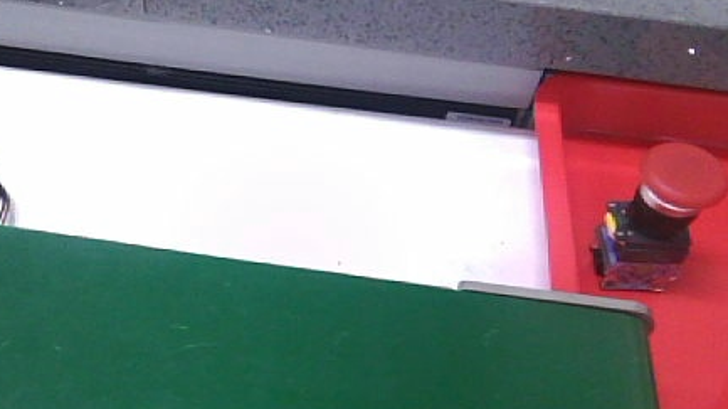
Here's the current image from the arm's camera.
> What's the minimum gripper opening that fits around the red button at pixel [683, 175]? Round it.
0.04 metres.
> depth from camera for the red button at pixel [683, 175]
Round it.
0.36 metres.
